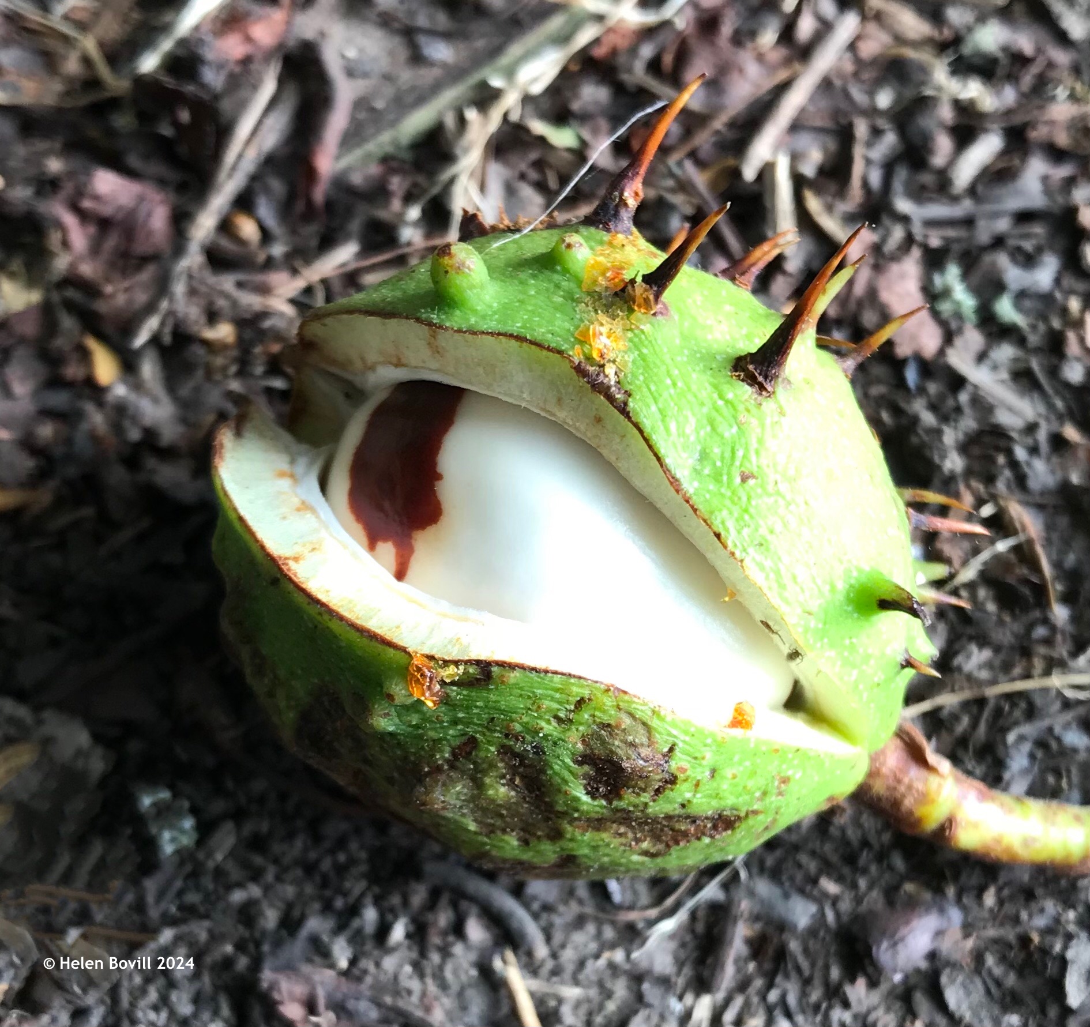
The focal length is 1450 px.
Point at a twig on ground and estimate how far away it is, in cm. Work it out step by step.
Position in the image: (227, 185)
Edge pixels: (138, 347), (279, 63)
Apparent span = sqrt((279 - 138)**2 + (347 - 63)**2) = 317 px
Actual span ~ 2.8 cm
Distance from the camera = focal length * actual span / apparent span = 1450 * 2.8 / 317 = 12.8 cm
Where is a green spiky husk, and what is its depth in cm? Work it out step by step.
Position in the image: (503, 737)
Edge pixels: (224, 624), (764, 837)
Apparent span = sqrt((764 - 224)**2 + (837 - 624)**2) = 580 px
Actual span ~ 4.0 cm
Distance from the camera = focal length * actual span / apparent span = 1450 * 4.0 / 580 = 10.0 cm
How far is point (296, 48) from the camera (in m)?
0.128
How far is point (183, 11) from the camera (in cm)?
12.2
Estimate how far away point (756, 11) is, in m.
0.141
